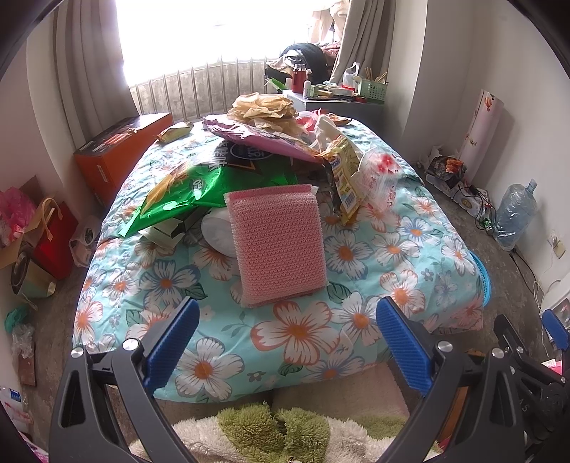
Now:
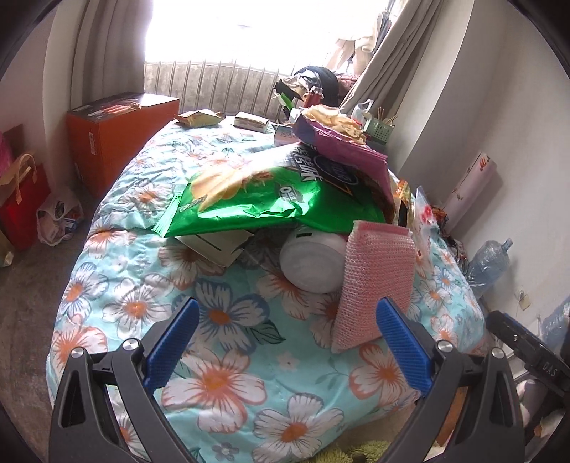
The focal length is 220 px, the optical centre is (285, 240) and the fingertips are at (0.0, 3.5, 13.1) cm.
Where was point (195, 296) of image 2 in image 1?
[153, 272]
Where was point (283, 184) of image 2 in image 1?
[195, 178]
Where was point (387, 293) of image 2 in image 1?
[274, 250]
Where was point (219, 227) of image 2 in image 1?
[150, 222]
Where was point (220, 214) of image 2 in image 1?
[151, 213]
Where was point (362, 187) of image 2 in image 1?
[275, 158]
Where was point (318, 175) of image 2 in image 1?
[223, 162]
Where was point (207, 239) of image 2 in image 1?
[163, 230]
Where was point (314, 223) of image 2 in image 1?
[207, 203]
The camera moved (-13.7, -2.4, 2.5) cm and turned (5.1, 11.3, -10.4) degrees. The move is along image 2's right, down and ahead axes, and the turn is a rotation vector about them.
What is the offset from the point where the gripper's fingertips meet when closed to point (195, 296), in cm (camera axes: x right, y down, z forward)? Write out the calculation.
Match in image 1: (153, 272)
Lens distortion: too large to triangulate
Depth ≈ 17.2 cm
Right of the camera ≈ -7.6 cm
Down from the camera ≈ 4.8 cm
From the fingertips = (right, down, depth) − fingertips = (-7.6, 4.8, 17.2) − (0.0, 3.5, 13.1) = (-7.6, 1.3, 4.1) cm
Is that point where the fingertips would close? no
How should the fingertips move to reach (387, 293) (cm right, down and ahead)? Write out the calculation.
Match in image 1: (274, 250)
Lens distortion: significant, but it mostly cancels in the depth
With the camera's turn undone = (274, 250) rotated by (-5.1, -11.3, 10.4) degrees = (226, 264)
Disparity in x = 226 − 387 = -161 px
Pixels from centre = 226 − 285 = -59 px
Depth = (focal length × move right − pixels from centre × move ahead) ÷ disparity = (220 × (-13.7) − (-59) × 2.5) ÷ (-161) = (-3014 − (-147.5)) ÷ (-161) = -2866.5 ÷ (-161) = 17.8 cm
Right of the camera ≈ 9.2 cm
Down from the camera ≈ 4.8 cm
From the fingertips = (right, down, depth) − fingertips = (9.2, 4.8, 17.8) − (0.0, 3.5, 13.1) = (9.2, 1.3, 4.7) cm
Is that point where the fingertips would close? no
